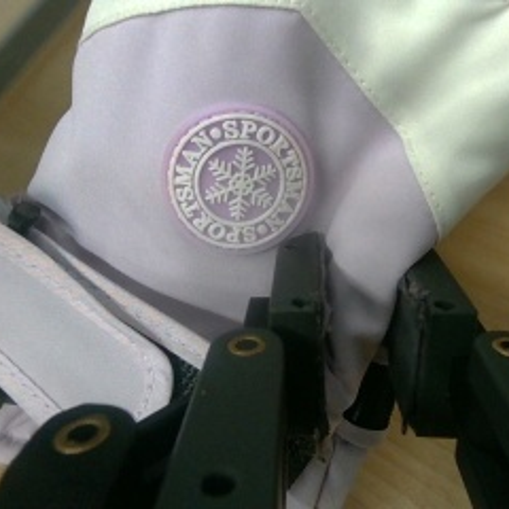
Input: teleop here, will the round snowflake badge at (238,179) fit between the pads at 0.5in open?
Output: No
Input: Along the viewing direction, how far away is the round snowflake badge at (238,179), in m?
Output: Maybe 0.083m.
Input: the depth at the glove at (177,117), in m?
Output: 0.079m, roughly.
